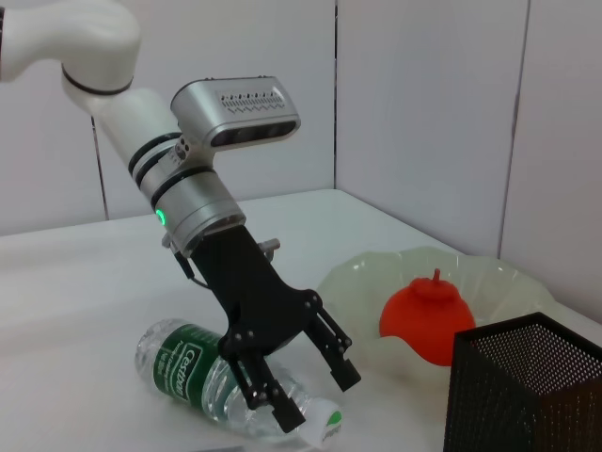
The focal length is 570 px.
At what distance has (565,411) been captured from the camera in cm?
31.2

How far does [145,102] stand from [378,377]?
0.298 m

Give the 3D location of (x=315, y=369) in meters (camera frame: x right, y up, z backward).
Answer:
(0.007, -0.127, -0.512)

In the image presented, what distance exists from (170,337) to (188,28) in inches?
22.13

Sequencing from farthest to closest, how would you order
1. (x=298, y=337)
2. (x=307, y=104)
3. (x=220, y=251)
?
1. (x=307, y=104)
2. (x=298, y=337)
3. (x=220, y=251)

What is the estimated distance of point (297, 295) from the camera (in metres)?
0.376

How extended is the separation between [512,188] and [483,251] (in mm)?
100

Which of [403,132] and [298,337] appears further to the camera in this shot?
[403,132]

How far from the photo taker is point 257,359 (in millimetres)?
346

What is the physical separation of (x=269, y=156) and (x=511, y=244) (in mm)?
450

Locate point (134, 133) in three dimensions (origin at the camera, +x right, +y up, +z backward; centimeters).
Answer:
(-12.4, 6.8, -41.4)

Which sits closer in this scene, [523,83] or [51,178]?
[523,83]

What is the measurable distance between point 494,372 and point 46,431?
1.092 ft

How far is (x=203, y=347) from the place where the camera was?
0.436m

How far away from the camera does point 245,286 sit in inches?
14.61

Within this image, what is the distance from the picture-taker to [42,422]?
449 millimetres

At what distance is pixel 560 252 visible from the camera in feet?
2.069

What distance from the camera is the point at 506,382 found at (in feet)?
1.048

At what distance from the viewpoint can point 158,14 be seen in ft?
2.738

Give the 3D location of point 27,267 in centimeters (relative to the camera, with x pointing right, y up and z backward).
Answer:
(-35.3, -5.1, -72.7)

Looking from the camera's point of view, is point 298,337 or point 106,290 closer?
point 298,337

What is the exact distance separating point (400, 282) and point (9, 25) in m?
0.421

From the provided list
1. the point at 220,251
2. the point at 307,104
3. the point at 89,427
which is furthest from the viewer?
the point at 307,104
